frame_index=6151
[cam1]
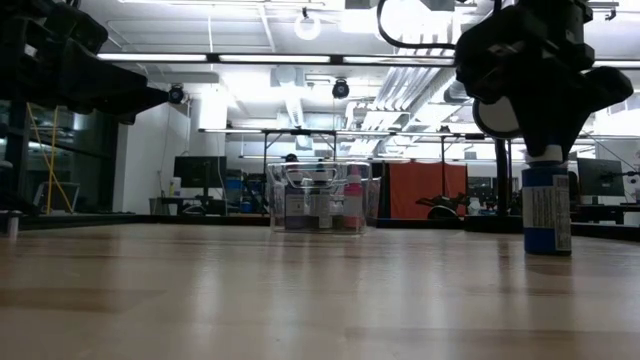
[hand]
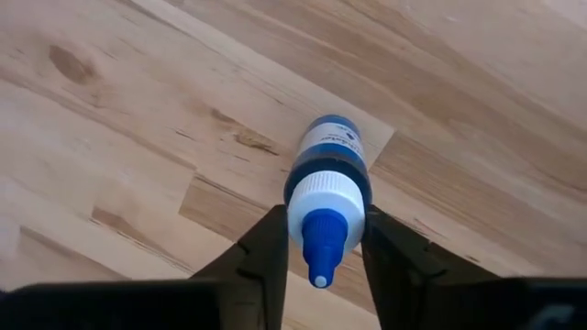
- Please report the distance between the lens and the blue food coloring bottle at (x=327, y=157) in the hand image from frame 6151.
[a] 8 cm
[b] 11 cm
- b
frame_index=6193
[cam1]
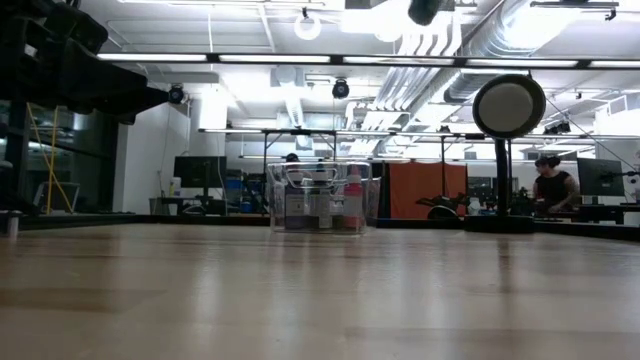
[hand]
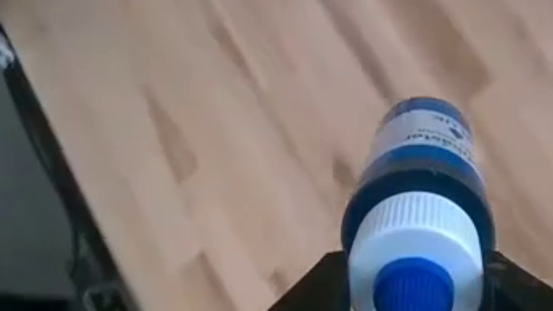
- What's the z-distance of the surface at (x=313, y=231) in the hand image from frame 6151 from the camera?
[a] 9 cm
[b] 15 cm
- a
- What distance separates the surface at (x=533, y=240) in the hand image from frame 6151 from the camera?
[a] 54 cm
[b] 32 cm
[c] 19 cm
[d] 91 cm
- c
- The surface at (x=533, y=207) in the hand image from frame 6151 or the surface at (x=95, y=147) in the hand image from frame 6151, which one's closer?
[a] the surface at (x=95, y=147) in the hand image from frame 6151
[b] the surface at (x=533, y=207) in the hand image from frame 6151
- b
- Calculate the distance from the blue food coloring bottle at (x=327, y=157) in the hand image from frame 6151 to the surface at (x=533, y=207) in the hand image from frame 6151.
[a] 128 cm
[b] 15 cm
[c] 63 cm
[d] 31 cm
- b
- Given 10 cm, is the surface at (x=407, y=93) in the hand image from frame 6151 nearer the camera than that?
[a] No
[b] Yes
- a
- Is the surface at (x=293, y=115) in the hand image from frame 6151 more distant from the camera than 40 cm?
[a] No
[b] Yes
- a
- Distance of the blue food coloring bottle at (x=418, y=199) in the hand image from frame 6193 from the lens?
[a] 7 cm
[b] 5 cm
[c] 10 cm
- c
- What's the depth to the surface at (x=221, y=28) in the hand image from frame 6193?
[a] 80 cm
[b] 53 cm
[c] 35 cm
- b
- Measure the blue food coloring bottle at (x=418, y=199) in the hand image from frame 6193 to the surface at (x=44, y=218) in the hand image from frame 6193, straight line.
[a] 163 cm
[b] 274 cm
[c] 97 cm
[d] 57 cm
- d
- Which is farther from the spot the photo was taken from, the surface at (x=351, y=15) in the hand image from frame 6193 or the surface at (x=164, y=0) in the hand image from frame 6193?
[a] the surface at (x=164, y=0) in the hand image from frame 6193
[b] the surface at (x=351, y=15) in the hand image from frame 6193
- a
